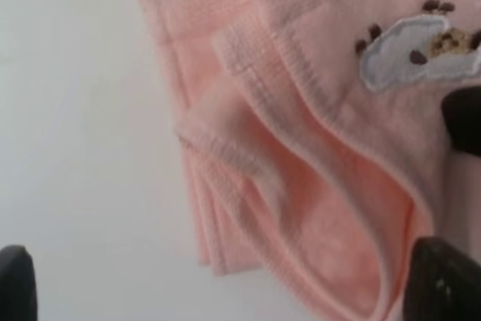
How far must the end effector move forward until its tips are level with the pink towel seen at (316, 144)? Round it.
8 cm.
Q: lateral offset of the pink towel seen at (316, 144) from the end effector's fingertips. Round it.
4 cm right.
